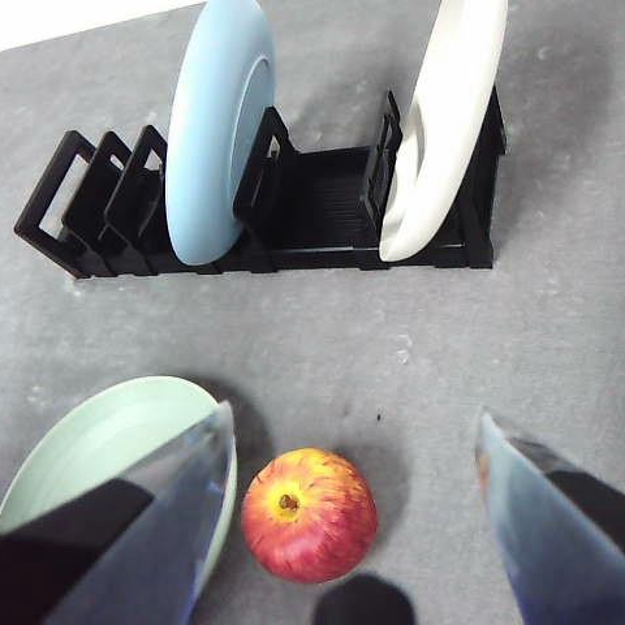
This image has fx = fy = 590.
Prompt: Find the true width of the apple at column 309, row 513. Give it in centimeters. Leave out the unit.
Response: 7.1

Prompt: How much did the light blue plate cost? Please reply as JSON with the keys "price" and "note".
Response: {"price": null, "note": "The price can't be told from the photo."}

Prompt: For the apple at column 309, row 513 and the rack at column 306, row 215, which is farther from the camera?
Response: rack

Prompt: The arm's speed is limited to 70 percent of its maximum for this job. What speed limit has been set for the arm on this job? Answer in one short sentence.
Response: The arm's speed is limited to 70 percent of its maximum.

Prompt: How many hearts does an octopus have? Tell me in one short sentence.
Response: An octopus has three hearts.

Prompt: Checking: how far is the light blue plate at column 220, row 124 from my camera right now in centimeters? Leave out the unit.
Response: 35.4

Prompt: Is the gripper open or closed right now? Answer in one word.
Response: Open

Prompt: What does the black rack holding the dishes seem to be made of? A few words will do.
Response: Probably black plastic

